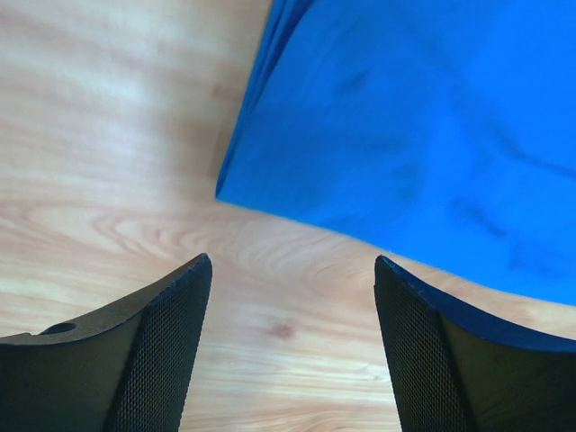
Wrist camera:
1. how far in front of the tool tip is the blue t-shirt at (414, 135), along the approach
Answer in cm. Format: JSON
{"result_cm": 7.7}
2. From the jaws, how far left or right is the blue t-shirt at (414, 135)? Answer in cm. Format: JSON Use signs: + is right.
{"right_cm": 6.6}
